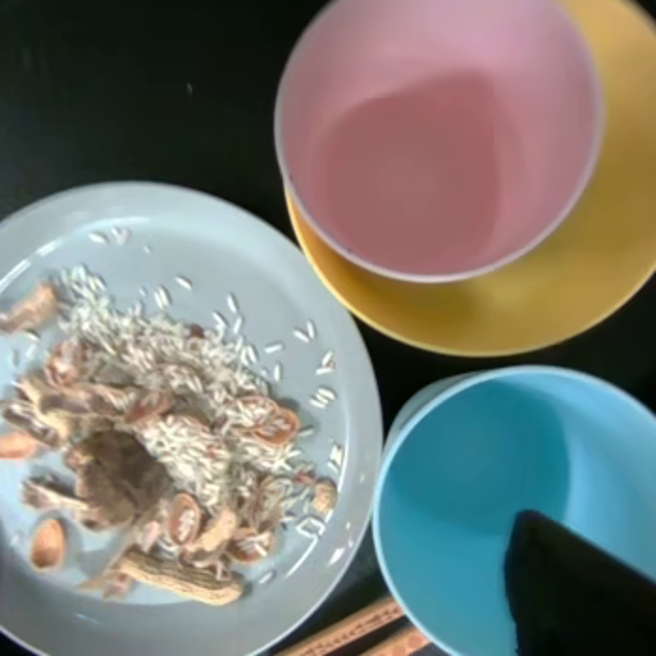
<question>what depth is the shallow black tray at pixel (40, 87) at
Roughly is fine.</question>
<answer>About 10 inches.</answer>
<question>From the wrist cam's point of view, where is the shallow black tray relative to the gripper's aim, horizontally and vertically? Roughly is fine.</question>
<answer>Left 3 inches, up 2 inches.</answer>
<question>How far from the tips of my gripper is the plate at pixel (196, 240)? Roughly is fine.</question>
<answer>About 6 inches.</answer>
